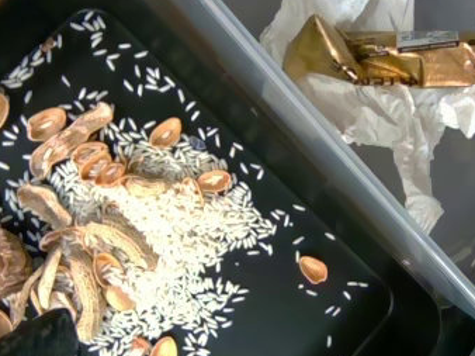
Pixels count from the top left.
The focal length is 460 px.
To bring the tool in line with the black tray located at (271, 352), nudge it left.
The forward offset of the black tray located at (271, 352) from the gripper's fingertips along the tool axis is 12 cm.
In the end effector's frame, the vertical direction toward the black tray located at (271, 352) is down.
